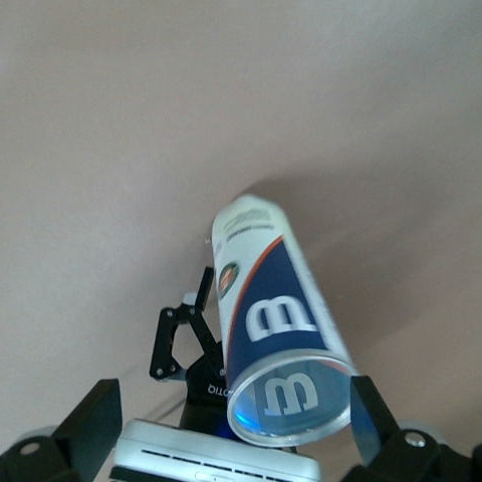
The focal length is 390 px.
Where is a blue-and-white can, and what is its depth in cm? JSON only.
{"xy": [287, 364], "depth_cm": 18.1}
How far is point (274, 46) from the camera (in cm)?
33.3
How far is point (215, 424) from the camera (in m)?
0.227
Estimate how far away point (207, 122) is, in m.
0.359
